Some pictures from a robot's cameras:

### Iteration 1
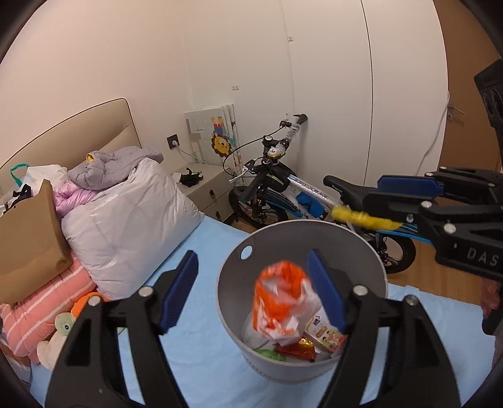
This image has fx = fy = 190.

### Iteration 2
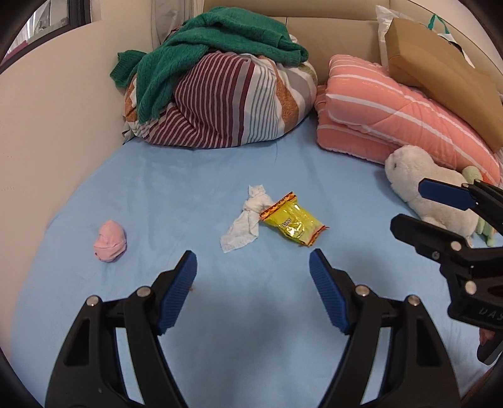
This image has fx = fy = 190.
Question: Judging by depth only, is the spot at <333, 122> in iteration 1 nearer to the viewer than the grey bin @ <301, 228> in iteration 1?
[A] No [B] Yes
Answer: [A] No

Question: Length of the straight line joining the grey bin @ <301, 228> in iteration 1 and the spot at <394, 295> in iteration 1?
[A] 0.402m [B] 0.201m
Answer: [A] 0.402m


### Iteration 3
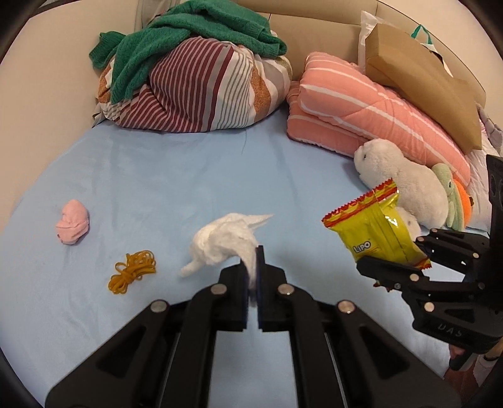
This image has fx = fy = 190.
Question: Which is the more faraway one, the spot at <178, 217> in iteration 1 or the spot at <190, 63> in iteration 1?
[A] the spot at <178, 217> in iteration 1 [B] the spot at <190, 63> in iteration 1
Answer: [B] the spot at <190, 63> in iteration 1

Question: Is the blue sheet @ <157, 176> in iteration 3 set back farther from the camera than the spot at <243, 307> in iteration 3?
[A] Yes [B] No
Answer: [A] Yes

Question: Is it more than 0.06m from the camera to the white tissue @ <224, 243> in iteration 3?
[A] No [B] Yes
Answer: [B] Yes

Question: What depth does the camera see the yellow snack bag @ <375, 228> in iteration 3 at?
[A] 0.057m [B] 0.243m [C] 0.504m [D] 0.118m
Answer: [D] 0.118m

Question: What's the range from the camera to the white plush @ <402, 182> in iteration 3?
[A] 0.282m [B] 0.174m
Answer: [A] 0.282m

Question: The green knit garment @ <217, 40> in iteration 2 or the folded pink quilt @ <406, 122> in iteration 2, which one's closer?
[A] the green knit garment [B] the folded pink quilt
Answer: [B] the folded pink quilt

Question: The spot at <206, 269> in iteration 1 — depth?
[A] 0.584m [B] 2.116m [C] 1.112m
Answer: [A] 0.584m

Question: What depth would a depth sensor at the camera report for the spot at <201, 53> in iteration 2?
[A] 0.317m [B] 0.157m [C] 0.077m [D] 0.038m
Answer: [A] 0.317m

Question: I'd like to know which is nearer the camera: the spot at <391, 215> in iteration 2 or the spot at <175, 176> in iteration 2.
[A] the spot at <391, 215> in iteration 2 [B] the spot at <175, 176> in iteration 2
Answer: [A] the spot at <391, 215> in iteration 2

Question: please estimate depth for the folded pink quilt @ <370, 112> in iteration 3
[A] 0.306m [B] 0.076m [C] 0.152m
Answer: [A] 0.306m

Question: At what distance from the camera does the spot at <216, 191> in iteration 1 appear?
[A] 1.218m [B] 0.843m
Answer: [A] 1.218m

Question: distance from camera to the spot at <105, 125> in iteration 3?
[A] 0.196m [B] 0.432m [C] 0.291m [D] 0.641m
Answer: [B] 0.432m

